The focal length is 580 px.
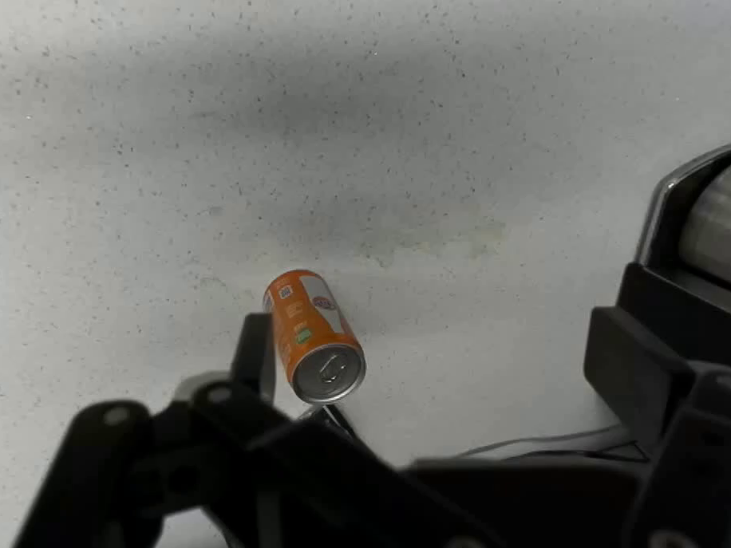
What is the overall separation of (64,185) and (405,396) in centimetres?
36.9

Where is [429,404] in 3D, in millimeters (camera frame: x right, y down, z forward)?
(65, 133, 606)

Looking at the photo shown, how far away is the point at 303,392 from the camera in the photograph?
40.3cm

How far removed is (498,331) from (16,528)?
0.484 m

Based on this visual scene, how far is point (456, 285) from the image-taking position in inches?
21.14

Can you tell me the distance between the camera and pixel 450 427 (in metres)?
0.637

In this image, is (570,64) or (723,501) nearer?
(723,501)

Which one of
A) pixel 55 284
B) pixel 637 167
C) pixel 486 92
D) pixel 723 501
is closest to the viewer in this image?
pixel 723 501

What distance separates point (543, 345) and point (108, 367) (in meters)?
0.423

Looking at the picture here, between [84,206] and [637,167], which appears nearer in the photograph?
[84,206]

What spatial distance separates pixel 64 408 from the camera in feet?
1.515

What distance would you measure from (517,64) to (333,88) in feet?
0.477

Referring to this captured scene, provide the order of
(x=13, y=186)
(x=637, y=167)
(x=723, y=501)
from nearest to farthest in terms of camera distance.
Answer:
(x=723, y=501) < (x=13, y=186) < (x=637, y=167)

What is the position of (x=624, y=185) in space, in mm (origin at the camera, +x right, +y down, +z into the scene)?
(233, -80, 546)

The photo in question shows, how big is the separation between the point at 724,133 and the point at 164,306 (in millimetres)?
518

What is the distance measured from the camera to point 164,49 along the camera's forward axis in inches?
14.14

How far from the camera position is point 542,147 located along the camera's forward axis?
0.495 meters

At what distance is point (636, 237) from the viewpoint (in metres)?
0.584

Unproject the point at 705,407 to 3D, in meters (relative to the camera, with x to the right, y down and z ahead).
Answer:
(0.060, 0.024, 0.109)

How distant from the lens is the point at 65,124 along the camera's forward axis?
1.181 feet

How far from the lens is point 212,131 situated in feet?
1.296

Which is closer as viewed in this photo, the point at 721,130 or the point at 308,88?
the point at 308,88

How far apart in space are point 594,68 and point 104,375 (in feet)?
1.516
